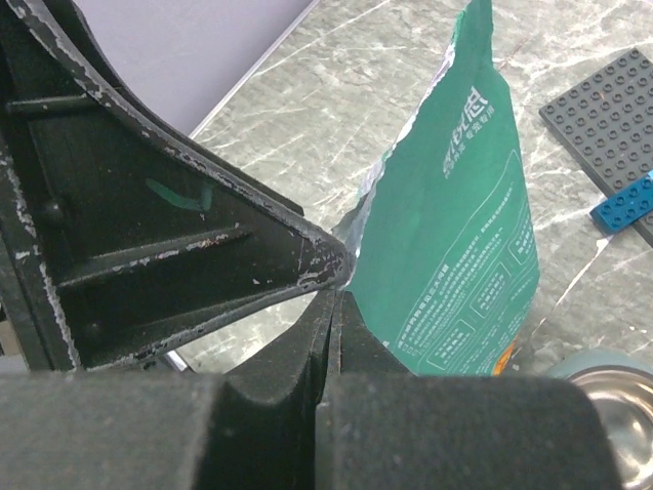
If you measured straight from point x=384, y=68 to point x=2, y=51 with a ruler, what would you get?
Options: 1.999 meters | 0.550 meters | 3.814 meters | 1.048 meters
0.550 meters

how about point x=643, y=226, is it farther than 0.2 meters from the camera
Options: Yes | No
Yes

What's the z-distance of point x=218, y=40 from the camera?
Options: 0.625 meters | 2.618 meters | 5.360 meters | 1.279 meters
0.625 meters

